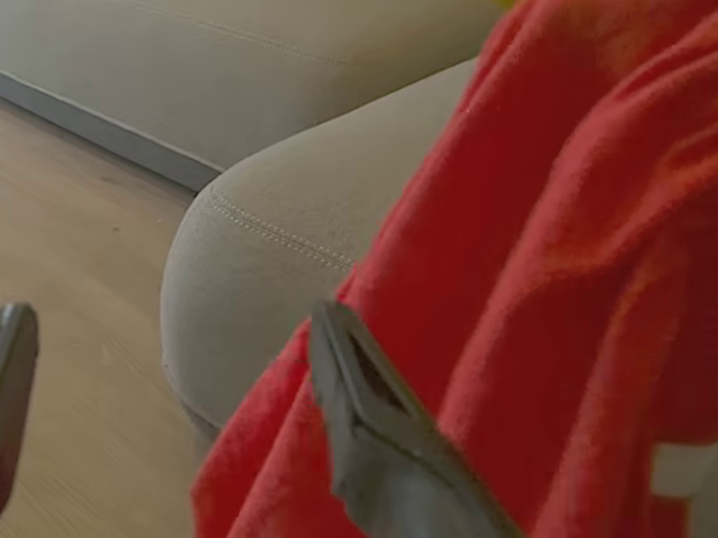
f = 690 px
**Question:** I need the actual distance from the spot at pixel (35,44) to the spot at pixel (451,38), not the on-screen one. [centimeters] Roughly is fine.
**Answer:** 78 cm

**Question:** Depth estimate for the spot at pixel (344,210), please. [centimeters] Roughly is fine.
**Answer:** 56 cm

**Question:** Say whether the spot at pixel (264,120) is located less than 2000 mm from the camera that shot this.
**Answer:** Yes

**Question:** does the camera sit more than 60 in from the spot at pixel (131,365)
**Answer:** No

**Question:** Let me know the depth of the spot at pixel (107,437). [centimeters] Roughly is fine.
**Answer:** 76 cm

